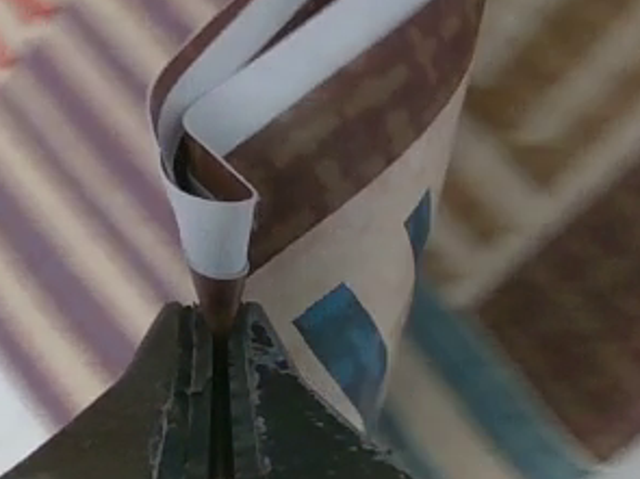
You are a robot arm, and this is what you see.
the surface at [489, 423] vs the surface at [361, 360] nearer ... surface at [361, 360]
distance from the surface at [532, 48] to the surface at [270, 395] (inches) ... 4.7
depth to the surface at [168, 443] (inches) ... 3.4
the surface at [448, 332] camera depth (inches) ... 8.5
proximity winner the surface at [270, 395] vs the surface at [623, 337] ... surface at [270, 395]
